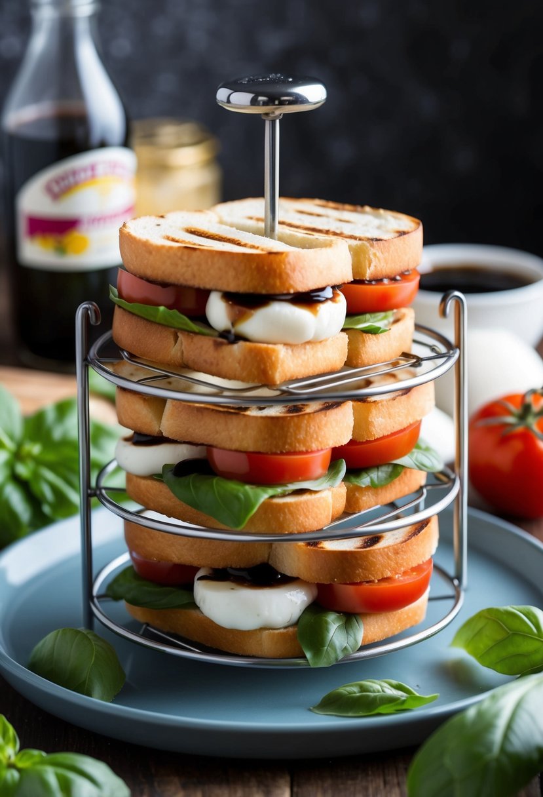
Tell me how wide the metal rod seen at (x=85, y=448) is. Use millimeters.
4 millimeters
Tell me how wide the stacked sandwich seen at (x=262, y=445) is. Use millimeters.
130 millimeters
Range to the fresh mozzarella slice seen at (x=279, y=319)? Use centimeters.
65.3 centimeters
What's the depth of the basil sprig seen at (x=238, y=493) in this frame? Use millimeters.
656 millimeters
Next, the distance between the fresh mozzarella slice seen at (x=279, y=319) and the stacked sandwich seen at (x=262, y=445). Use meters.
0.053 meters
